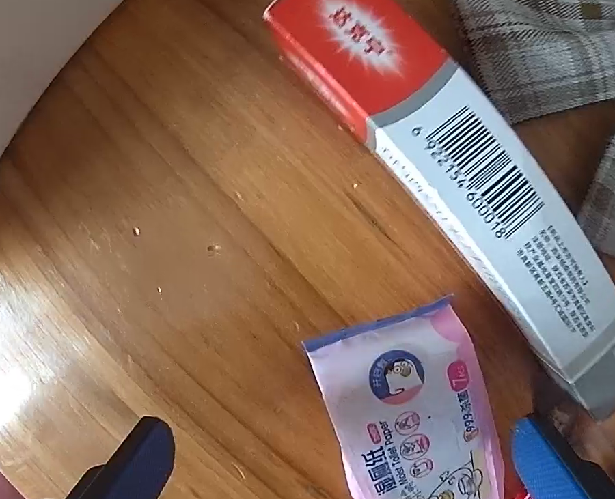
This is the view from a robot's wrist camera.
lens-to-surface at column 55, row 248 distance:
0.146 m
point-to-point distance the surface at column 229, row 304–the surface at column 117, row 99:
0.088 m
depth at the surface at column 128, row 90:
0.139 m
